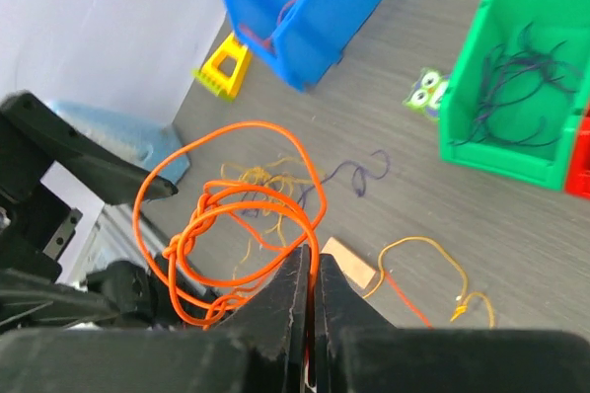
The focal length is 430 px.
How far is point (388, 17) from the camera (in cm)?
55.7
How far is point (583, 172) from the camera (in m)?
0.36
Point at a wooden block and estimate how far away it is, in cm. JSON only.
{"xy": [356, 270], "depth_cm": 49.4}
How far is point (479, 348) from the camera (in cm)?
3.4
